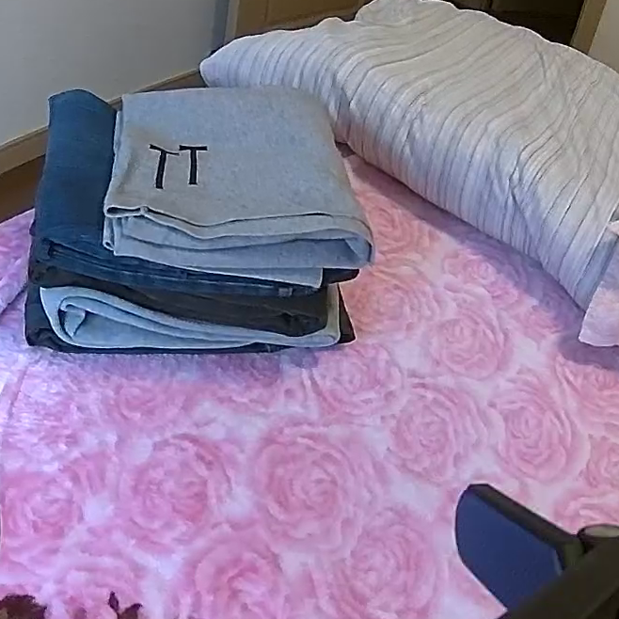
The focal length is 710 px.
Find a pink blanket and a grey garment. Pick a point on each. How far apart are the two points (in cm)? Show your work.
Pink blanket: pixel (229, 518), depth ≈ 56.6 cm
Grey garment: pixel (229, 179), depth ≈ 61.7 cm
Gap in the image plane ≈ 28.6 cm
Depth gap = 61.7 − 56.6 = 5.1 cm
Distance = √(gap in the image plane² + depth gap²) = √(28.6² + 5.1²) = 29.1 cm
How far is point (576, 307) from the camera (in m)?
0.811
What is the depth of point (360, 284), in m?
0.785
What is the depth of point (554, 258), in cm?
77.9
